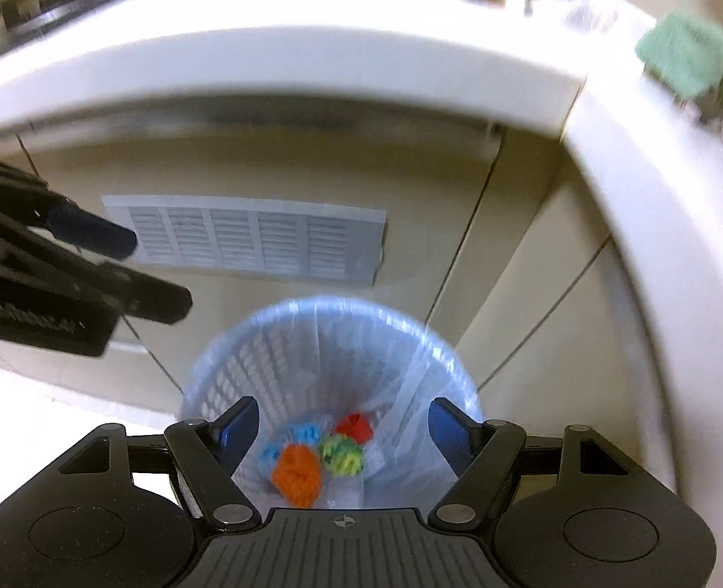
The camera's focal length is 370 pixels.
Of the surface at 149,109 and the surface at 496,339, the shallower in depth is the surface at 149,109.
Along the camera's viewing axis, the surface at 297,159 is 224mm out.
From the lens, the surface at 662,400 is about 107mm away.
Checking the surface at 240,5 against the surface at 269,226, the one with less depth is the surface at 240,5.
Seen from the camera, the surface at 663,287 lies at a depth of 95mm.
